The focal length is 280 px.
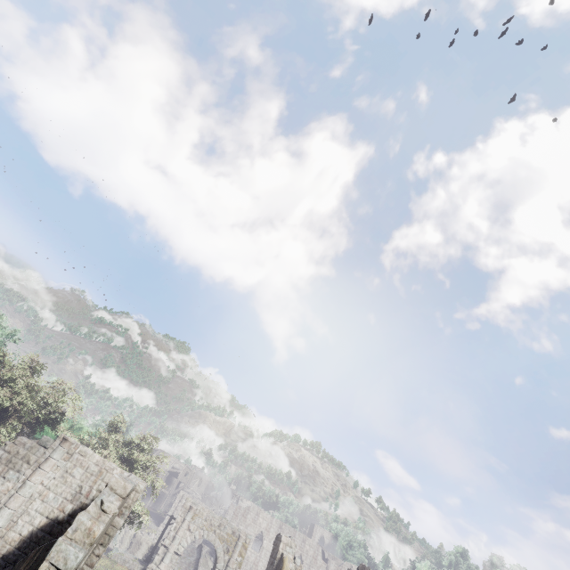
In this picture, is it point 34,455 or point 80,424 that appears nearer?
point 34,455

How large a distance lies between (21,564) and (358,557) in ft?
283

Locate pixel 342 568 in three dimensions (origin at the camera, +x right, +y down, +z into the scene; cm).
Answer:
(1075, 5306, 5331)

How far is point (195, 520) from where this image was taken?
92.8 ft

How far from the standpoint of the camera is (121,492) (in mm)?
9523

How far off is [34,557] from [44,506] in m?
8.75

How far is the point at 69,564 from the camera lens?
688 centimetres

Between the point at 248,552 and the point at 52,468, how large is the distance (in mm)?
52228

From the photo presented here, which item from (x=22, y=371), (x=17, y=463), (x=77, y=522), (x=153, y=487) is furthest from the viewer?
(x=153, y=487)

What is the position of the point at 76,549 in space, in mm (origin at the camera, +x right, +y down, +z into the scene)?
(-5155, 6540, 7035)

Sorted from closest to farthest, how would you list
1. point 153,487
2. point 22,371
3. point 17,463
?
1. point 17,463
2. point 22,371
3. point 153,487

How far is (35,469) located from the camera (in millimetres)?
15852

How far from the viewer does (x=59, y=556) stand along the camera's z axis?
6891 mm

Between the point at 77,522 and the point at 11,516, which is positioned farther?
the point at 11,516

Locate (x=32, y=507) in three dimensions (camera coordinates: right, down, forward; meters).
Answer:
(-13.58, 11.95, 15.33)

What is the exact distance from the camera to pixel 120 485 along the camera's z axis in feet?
31.5

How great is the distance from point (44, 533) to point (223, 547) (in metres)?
18.9

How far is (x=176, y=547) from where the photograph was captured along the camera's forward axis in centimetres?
2688

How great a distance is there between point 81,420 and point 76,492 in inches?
544

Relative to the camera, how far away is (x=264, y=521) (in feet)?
179

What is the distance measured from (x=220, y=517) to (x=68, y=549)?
91.7 ft

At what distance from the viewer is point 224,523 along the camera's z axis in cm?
2877

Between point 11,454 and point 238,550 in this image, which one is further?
point 238,550
